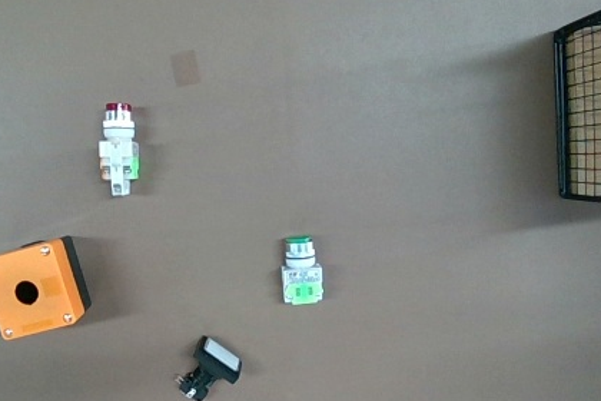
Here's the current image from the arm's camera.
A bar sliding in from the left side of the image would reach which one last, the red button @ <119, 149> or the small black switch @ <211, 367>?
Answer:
the small black switch
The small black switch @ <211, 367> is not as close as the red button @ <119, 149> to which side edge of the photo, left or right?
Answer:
left
